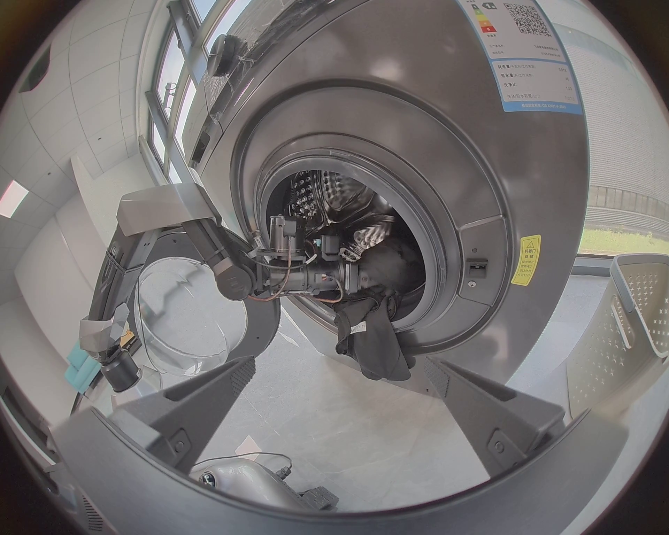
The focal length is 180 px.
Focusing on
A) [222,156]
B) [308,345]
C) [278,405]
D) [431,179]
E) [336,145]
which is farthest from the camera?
[308,345]

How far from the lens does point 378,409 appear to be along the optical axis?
1.433 feet

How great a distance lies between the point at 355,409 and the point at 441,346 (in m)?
0.39

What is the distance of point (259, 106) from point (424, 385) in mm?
610

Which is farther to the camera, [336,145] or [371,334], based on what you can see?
[371,334]

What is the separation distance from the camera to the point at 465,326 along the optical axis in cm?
20.3

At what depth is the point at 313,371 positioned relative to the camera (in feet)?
2.05

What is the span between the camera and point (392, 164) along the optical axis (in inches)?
5.57

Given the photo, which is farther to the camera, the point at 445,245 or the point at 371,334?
the point at 371,334

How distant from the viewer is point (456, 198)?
128 millimetres

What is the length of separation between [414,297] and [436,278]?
0.394 feet

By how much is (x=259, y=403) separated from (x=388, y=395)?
48.8 centimetres

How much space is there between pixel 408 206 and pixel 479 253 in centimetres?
8.1

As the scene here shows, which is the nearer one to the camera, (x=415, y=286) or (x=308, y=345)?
(x=415, y=286)

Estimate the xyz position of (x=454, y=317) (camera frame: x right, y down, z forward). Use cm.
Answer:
(15.5, 6.5, 20.6)

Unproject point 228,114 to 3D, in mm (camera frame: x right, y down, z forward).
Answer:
(-143, -203, 174)

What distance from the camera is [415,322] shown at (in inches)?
10.00

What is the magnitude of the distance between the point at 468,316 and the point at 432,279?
7.4cm

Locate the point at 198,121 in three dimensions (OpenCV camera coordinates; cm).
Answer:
(-22.9, -24.4, 20.5)

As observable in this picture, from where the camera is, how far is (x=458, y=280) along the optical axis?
0.574 ft

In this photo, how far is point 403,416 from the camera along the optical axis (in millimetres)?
394

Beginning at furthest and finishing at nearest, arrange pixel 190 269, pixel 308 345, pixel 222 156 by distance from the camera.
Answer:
1. pixel 308 345
2. pixel 190 269
3. pixel 222 156

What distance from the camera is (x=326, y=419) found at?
460 mm
